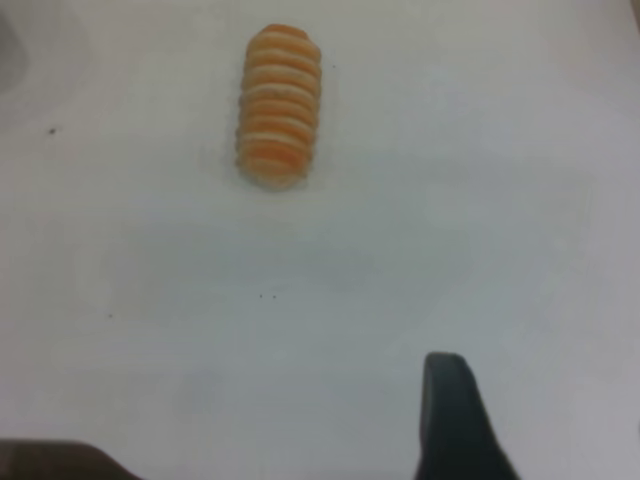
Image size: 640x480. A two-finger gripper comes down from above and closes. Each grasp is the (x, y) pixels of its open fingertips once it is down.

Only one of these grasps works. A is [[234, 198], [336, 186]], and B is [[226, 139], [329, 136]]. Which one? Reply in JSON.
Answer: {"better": "B", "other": "slips"}

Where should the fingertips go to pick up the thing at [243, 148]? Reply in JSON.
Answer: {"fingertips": [[228, 108], [331, 112]]}

